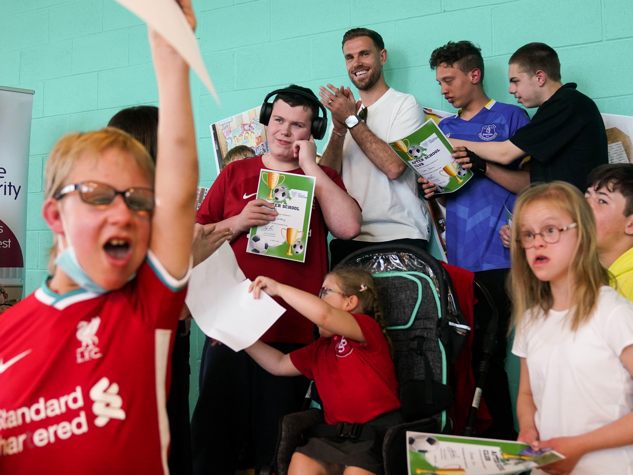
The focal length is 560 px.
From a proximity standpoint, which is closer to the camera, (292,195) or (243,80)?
(292,195)

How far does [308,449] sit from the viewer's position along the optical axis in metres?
1.61

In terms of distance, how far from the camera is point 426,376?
1714mm

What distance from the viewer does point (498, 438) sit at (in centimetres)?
232

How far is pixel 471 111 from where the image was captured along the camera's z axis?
2546mm

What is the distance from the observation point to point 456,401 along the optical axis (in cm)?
191

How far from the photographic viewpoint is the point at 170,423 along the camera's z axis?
60.8 inches

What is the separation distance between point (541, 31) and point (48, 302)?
246cm

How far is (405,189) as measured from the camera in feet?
8.27

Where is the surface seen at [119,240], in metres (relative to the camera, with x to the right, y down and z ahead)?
(-0.27, 0.00, 0.77)

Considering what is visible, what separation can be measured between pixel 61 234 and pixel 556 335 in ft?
3.50

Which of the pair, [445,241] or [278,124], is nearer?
[278,124]

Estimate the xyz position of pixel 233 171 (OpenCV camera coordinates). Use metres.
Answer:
(-0.31, -0.25, 2.09)

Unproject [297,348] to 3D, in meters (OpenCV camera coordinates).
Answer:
(-0.07, 0.39, 1.97)

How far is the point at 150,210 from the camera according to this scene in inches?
31.8

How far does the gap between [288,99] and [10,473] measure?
159cm

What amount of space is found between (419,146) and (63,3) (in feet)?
9.29

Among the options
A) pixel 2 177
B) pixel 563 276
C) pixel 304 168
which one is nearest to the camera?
pixel 563 276

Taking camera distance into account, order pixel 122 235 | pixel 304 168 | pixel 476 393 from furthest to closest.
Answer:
1. pixel 304 168
2. pixel 476 393
3. pixel 122 235

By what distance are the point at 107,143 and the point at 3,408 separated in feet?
1.29

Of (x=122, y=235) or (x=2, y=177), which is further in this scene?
(x=2, y=177)

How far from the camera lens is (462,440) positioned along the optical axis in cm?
117

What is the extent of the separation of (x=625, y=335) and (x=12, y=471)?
1.14 m
